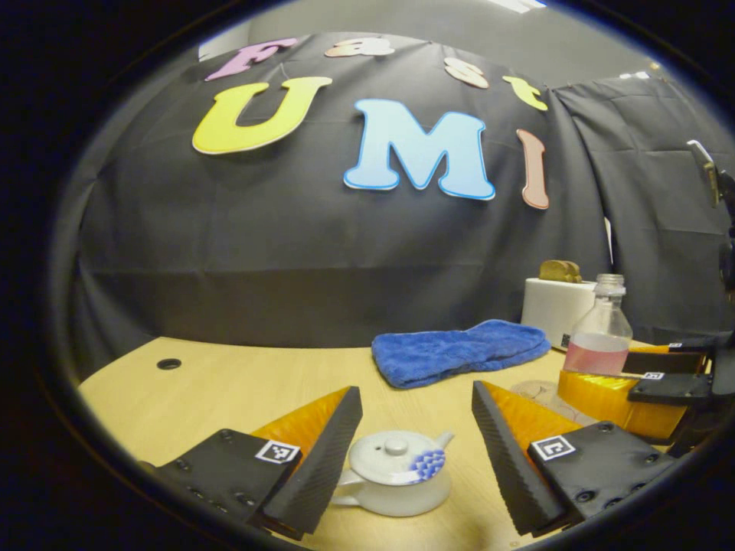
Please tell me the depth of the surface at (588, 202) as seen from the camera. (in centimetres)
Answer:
56.9
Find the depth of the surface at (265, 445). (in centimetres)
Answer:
6.6
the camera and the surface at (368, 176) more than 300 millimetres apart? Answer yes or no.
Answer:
yes
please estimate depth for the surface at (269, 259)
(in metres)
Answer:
0.491
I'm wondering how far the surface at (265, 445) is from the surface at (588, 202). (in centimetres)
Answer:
102.9
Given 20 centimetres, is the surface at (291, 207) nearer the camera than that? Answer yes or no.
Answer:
no
